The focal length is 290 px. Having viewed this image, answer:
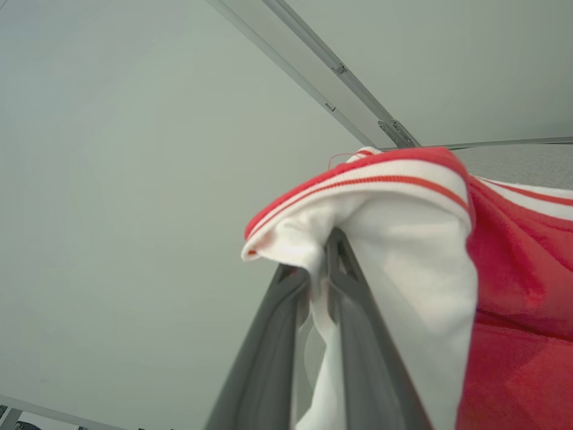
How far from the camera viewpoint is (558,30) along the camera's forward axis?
433mm

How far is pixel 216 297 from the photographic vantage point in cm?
91.0

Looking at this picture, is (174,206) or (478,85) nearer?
(478,85)

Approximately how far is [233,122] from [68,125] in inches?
15.24

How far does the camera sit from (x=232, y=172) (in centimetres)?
86.6

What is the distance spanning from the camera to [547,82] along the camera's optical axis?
523mm

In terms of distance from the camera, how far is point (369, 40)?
73.3cm

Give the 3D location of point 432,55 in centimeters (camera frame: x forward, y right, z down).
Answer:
(64.7, 33.7, -37.0)

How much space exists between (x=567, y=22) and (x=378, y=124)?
624 millimetres

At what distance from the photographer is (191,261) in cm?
87.2

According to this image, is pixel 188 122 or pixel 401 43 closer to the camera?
pixel 401 43

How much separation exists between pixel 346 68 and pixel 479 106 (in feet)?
1.310

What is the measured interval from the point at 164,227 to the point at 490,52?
2.858ft

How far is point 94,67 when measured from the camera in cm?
69.4

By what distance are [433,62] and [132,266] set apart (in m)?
0.927

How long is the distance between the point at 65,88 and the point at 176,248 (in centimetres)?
46.0

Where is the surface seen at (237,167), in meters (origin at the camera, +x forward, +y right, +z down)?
(0.868, -0.142, -0.139)

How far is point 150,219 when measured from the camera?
810 mm

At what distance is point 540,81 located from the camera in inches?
20.86

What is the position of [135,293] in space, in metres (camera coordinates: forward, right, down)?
(0.836, -0.415, 0.217)

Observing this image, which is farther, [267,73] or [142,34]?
[267,73]
